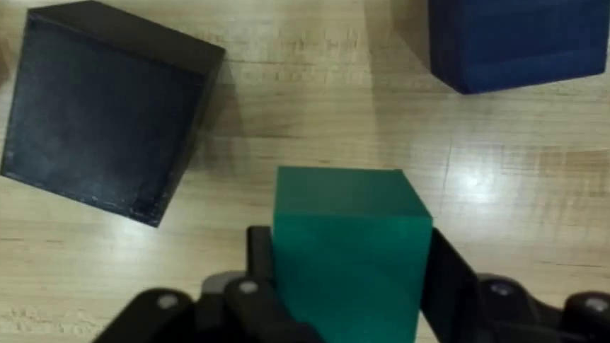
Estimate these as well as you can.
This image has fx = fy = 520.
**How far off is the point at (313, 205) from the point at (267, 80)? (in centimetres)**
11.4 cm

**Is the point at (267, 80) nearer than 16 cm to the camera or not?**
nope

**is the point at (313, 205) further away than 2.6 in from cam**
yep

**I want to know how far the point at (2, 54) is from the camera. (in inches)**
9.6 in

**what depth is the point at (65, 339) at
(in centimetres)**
30.2 cm

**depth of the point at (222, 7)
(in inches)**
9.5 in

